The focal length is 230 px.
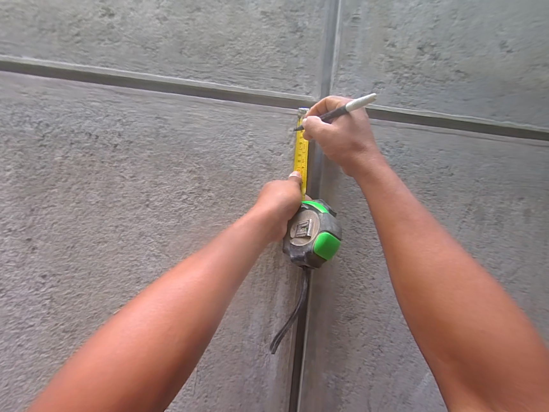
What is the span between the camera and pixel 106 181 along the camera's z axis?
36.8 cm

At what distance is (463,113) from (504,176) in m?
0.130

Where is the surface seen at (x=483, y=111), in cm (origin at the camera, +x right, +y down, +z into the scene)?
(36.8, -16.7, 40.8)

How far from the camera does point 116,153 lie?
369 mm

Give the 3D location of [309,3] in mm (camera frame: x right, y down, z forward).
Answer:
(59, -340, 389)

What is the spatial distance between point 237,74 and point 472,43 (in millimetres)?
413

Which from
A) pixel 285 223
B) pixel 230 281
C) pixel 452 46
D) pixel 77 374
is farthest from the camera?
pixel 452 46

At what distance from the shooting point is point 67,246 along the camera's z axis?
1.184 feet

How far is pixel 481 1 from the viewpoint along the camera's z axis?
0.404 metres

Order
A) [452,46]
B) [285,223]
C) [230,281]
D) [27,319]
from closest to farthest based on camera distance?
[230,281] < [285,223] < [27,319] < [452,46]

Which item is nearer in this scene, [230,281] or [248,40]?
[230,281]

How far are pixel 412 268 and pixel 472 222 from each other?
0.291 metres

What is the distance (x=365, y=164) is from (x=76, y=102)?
1.451ft

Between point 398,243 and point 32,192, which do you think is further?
point 32,192

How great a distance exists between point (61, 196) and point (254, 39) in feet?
1.306

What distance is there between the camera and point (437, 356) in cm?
20.3

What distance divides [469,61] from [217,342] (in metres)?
0.642

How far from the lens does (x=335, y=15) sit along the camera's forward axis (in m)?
0.391

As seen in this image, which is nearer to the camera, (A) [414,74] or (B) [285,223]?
(B) [285,223]

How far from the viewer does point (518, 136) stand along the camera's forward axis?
1.313 feet

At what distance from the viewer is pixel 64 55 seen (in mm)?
364

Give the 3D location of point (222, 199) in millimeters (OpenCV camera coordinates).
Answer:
(-87, -11, 383)

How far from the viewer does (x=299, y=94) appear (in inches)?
15.32
